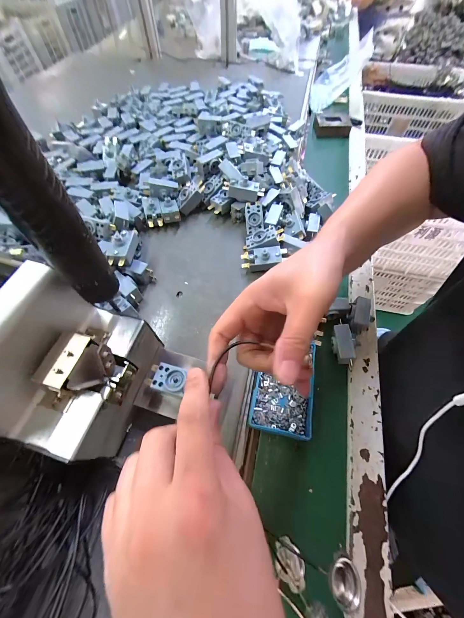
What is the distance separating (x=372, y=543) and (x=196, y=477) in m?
0.247

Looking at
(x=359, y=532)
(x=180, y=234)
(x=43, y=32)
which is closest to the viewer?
(x=359, y=532)

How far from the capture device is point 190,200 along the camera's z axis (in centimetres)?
40.2

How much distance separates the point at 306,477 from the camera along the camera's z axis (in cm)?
27.0

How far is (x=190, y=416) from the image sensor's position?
0.134 m

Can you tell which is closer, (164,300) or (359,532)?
(359,532)

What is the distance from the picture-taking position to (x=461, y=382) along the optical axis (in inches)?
9.08

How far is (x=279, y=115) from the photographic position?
20.42 inches

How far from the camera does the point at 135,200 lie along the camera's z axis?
417 mm

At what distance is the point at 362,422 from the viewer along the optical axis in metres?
0.289

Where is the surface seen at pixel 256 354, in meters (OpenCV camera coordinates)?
(0.019, 0.036, 0.193)

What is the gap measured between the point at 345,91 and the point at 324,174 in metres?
0.220

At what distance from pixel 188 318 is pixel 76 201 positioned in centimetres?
29.6

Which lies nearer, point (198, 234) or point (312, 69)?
point (198, 234)

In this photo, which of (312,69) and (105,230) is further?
(312,69)

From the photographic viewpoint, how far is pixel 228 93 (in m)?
0.568

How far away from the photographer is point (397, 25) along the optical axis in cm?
114.4

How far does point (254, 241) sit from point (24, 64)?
2.219 metres

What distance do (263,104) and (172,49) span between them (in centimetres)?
63.9

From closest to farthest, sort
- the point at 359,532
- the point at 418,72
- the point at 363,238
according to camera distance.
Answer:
the point at 363,238 → the point at 359,532 → the point at 418,72

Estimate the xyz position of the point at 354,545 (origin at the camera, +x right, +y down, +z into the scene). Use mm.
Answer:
(119, 230, 237)

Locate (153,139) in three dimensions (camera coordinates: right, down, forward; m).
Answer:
(-0.156, -0.339, 0.485)

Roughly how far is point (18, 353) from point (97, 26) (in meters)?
2.599
